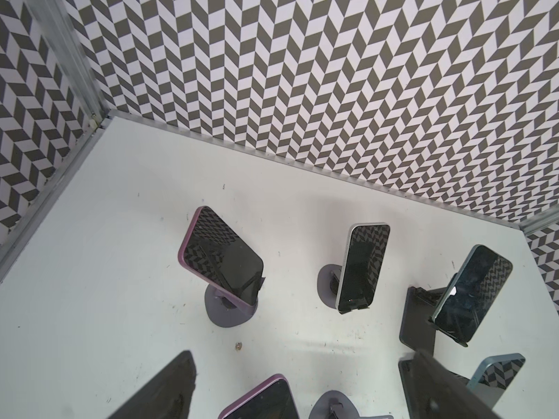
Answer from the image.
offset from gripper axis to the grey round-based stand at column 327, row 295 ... Right 6.5 centimeters; down 22.6 centimeters.
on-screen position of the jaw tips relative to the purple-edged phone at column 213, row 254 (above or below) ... Below.
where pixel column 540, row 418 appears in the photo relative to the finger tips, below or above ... Below.
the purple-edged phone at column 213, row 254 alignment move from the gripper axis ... Left 9.6 centimeters; down 7.0 centimeters.
